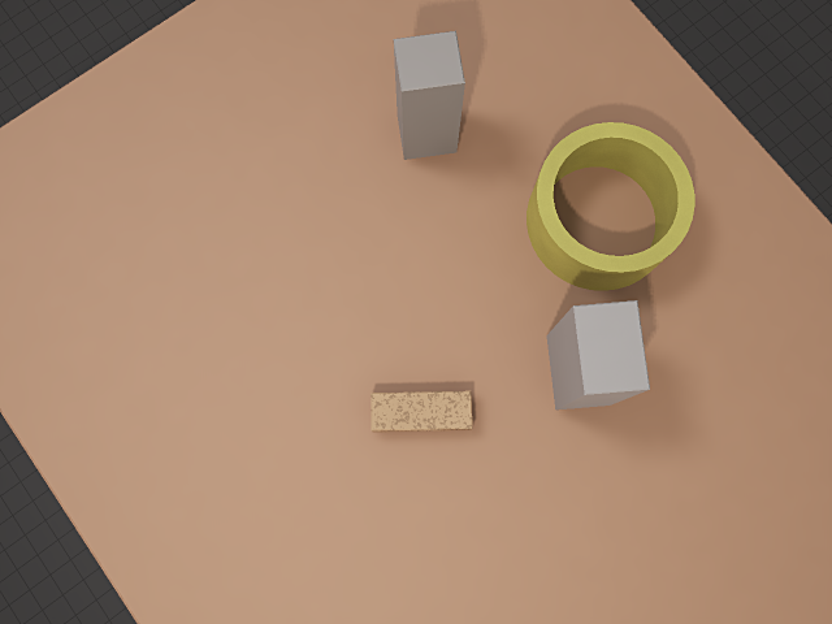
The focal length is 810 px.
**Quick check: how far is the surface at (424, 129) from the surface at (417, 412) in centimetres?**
Approximately 17.6 cm.

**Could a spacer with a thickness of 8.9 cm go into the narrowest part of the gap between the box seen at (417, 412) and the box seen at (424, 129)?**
Yes.

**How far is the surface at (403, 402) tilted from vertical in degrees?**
Approximately 90 deg.

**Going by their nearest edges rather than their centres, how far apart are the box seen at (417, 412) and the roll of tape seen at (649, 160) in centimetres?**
Approximately 9.6 cm.

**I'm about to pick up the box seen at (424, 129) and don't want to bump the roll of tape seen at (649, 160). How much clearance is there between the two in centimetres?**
Approximately 5.7 cm.

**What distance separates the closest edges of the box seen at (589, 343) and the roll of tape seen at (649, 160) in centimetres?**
Approximately 2.7 cm.

